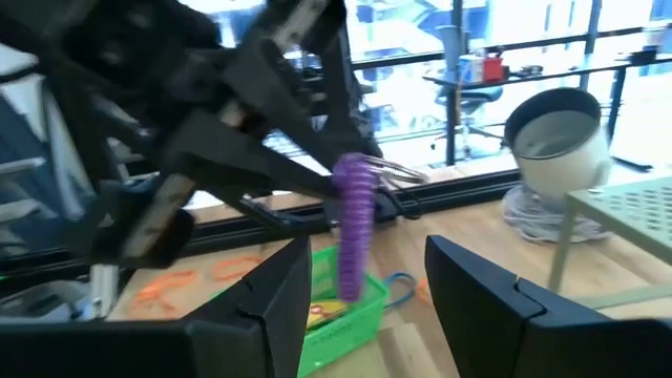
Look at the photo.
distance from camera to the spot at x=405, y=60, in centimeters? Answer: 321.4 cm
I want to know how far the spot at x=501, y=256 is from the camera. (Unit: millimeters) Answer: 451 mm
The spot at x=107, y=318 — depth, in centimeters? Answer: 42.4 cm
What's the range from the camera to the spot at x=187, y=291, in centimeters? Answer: 45.6 cm
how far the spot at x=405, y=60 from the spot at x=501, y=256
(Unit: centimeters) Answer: 307.8 cm
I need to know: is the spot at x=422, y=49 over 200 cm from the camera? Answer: yep
